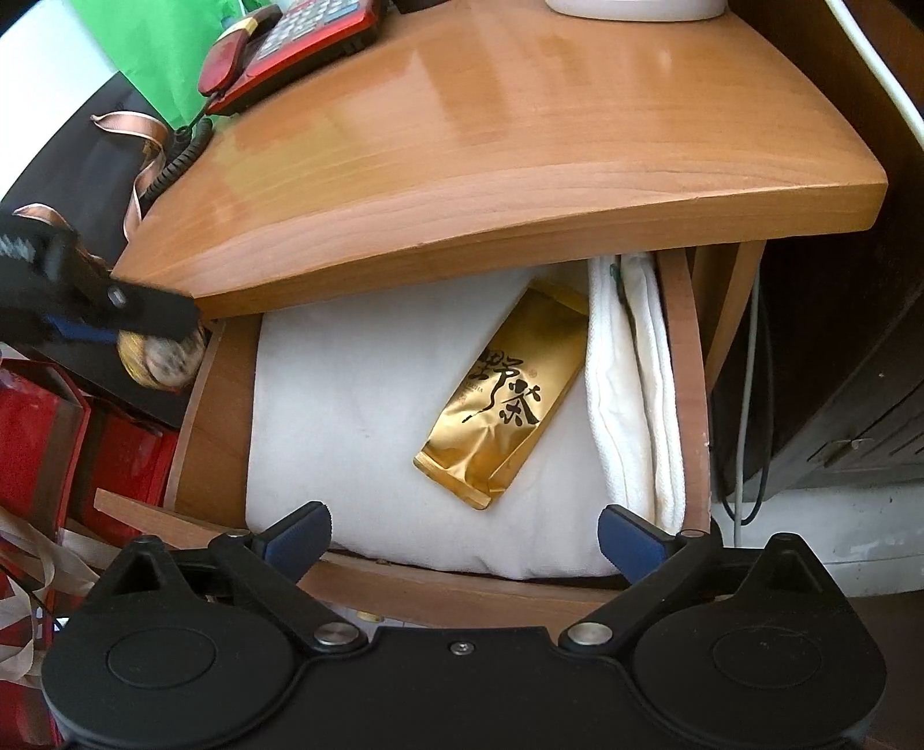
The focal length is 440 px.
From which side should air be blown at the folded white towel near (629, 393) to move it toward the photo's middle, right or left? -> right
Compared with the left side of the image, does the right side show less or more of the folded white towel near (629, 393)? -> more
